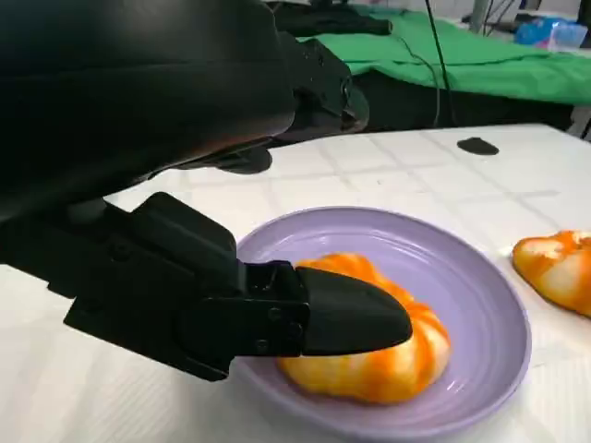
What depth would a depth sensor at the camera report for point 489,216? Round it.
~37 centimeters
Tell me whether point 487,48 is closer to the camera than point 466,334. (yes/no)
no
Estimate the camera's range to point 288,216. Round it.
~31 centimeters
Point 21,329 is how far from the camera? Round it.
~24 centimeters
Which of point 571,324 and point 45,417 is the camera farther from?
point 571,324
